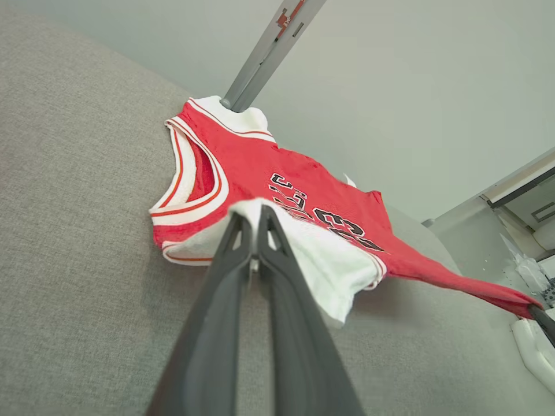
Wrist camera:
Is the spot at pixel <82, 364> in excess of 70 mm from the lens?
yes
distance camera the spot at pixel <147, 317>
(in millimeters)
208 mm
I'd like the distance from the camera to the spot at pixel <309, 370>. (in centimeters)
5.7 cm
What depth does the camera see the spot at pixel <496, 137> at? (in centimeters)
96.9 cm
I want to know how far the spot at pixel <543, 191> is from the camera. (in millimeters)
4105 mm
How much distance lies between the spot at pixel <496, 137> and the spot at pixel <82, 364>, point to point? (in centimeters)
120.4 cm
